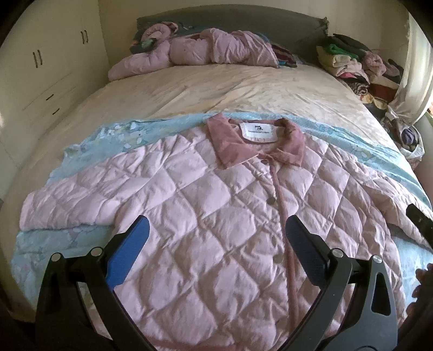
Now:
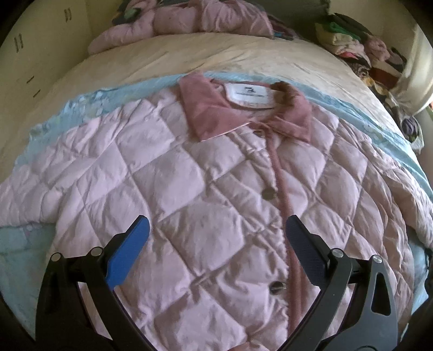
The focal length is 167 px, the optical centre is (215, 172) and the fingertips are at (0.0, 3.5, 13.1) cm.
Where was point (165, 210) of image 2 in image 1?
[206, 211]
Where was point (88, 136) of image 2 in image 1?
[138, 161]
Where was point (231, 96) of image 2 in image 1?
[245, 134]
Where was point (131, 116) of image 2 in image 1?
[173, 148]
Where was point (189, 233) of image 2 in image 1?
[222, 224]
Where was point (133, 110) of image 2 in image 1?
[173, 143]
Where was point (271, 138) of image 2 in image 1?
[274, 165]
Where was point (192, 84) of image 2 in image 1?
[217, 125]
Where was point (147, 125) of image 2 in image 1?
[187, 156]
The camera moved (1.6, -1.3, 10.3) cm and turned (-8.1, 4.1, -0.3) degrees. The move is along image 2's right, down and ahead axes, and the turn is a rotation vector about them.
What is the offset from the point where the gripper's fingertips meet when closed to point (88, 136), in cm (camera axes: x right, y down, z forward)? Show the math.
Match in image 1: (138, 161)
Lens distortion: too large to triangulate
Estimated depth ≈ 20.0 cm
Right of the camera ≈ -19.7 cm
Down from the camera ≈ -5.7 cm
From the fingertips = (right, down, depth) − fingertips = (-19.7, -5.7, 20.0) − (0.0, 3.5, 13.1) = (-19.7, -9.2, 6.9) cm
Is that point where the fingertips would close? no
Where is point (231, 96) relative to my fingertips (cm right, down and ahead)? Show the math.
Match in image 1: (245, 134)
Lens distortion: too large to triangulate
Estimated depth ≈ 25.3 cm
Right of the camera ≈ 2.5 cm
Down from the camera ≈ -12.6 cm
From the fingertips = (right, down, depth) − fingertips = (2.5, -12.6, 25.3) − (0.0, 3.5, 13.1) = (2.5, -16.1, 12.2) cm
Is that point where the fingertips would close? no
